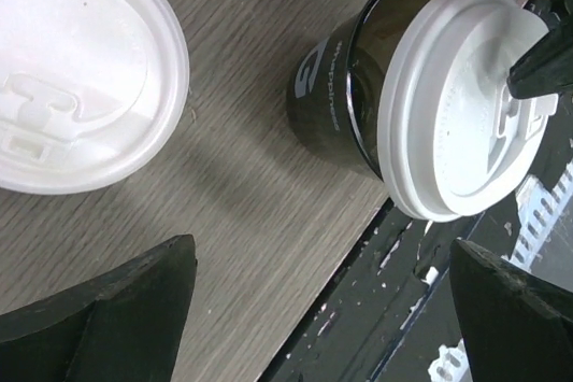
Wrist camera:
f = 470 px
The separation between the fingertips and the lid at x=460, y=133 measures 6.4 centimetres.
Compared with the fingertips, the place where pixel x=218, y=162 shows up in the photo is higher.
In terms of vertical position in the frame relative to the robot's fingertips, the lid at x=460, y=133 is further up.
